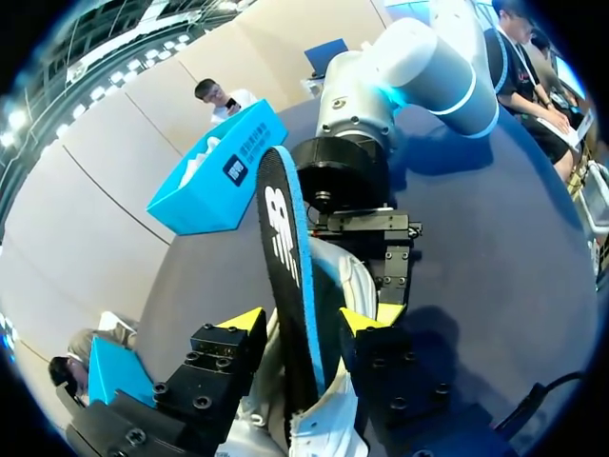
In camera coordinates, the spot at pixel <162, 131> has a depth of 136.8cm.
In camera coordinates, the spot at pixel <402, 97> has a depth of 18.0cm.
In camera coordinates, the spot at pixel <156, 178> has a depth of 137.0cm.
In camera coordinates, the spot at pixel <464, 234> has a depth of 17.9cm.
